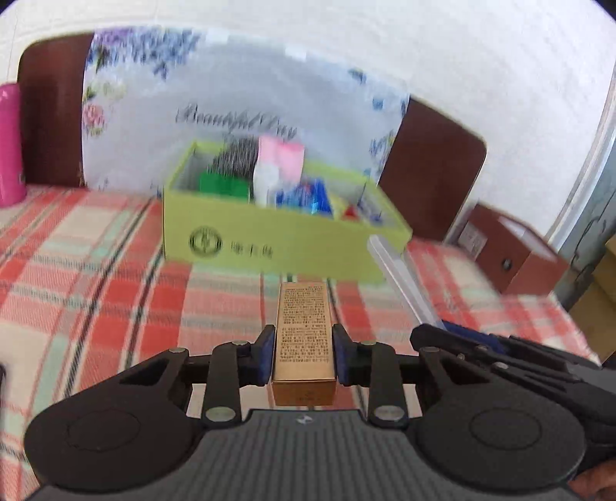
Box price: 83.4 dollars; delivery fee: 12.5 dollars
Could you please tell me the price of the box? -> 83.4 dollars
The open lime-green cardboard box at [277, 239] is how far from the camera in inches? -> 11.8 inches.
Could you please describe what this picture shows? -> A black gripper holds a small tan block above a table with a checked cloth, with an open lime-green box of assorted items and dark brown chairs behind it.
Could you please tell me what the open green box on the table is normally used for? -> Storing or carrying items.
